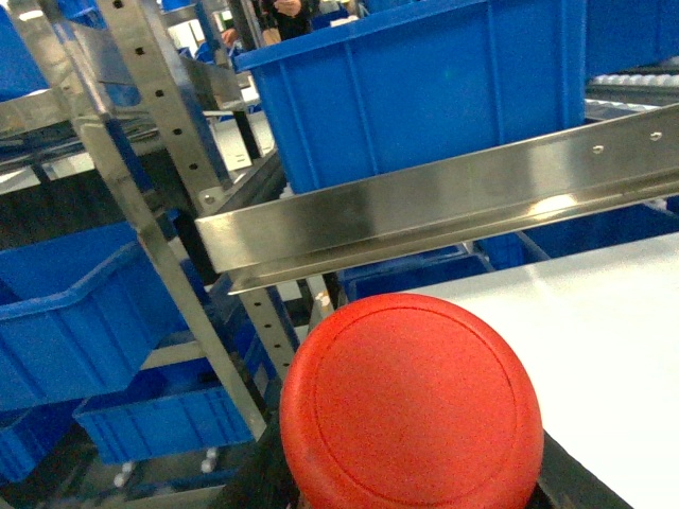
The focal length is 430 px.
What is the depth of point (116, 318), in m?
0.656
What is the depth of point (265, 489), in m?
0.064
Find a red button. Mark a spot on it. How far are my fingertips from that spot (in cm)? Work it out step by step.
Where the fingertips would meet: pixel (386, 359), depth ≈ 10.0 cm
Red button: pixel (408, 407), depth ≈ 6.3 cm
Forward = object depth − fingertip depth = 6.3 − 10.0 = -3.7 cm
Right of the fingertips ≈ 0.0 cm
Down from the fingertips ≈ -0.1 cm
Straight-line distance = √(forward² + right² + down²) = √((-3.7)² + 0.0² + (-0.1)²) = 3.7 cm
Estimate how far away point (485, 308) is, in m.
0.523
